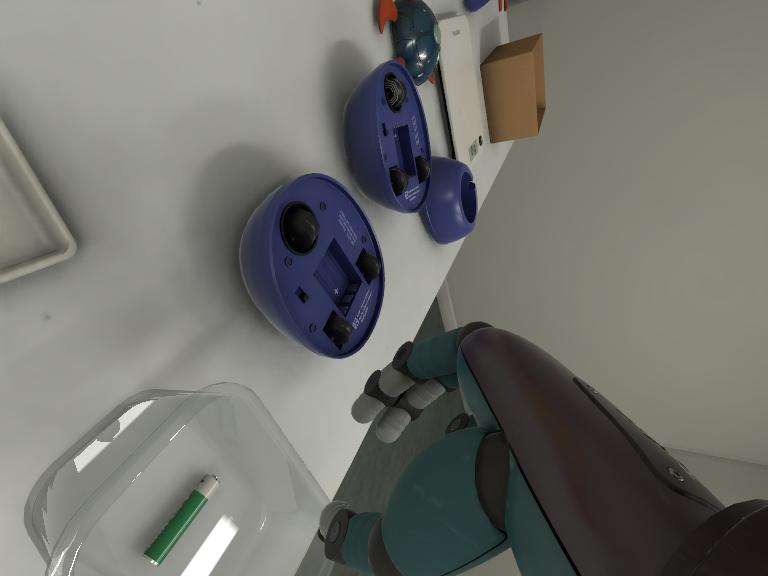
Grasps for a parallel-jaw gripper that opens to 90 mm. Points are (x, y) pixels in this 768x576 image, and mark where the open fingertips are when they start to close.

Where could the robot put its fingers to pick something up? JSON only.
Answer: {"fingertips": [[148, 494], [196, 529]]}

